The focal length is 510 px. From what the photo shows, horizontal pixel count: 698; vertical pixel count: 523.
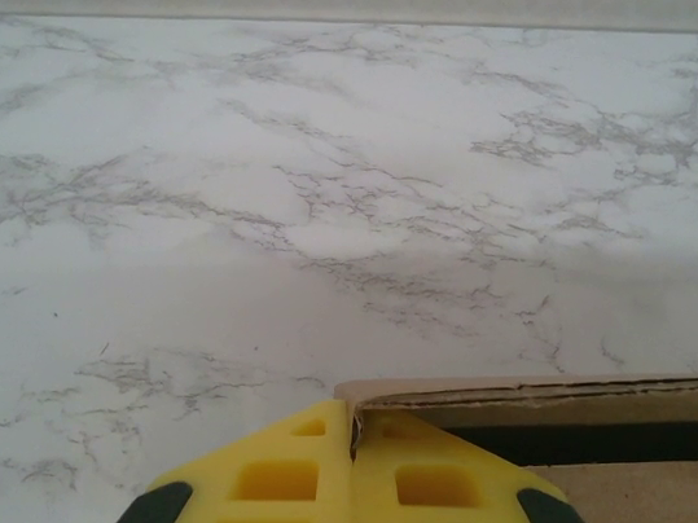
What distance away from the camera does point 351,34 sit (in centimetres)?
47.2

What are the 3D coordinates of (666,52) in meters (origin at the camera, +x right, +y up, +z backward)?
(0.321, 0.212, -0.513)

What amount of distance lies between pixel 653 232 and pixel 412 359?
0.218 meters

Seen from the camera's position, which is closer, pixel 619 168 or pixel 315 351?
pixel 315 351

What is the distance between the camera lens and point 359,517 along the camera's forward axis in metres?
0.060

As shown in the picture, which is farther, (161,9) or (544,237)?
(161,9)

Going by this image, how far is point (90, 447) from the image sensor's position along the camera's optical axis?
250 millimetres

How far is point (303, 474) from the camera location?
0.070 meters

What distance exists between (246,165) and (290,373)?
162 millimetres

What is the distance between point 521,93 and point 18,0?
0.449 m

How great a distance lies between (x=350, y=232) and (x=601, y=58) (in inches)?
13.33

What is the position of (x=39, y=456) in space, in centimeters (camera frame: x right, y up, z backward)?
(-15.2, -9.6, -24.5)

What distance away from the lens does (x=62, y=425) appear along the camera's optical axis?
25.4cm

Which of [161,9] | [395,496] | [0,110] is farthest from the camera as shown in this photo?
[161,9]

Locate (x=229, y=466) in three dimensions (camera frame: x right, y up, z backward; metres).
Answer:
(-0.016, -0.028, -0.068)

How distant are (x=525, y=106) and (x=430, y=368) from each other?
0.265 metres

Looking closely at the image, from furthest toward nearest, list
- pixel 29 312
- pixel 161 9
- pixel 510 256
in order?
pixel 161 9, pixel 510 256, pixel 29 312

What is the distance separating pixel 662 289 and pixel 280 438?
1.147ft

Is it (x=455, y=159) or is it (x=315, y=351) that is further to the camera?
(x=455, y=159)

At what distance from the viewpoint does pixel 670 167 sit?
0.416 metres

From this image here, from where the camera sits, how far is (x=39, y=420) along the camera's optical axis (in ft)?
0.834

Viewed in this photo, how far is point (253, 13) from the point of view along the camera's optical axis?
486mm

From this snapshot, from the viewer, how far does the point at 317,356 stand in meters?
0.290
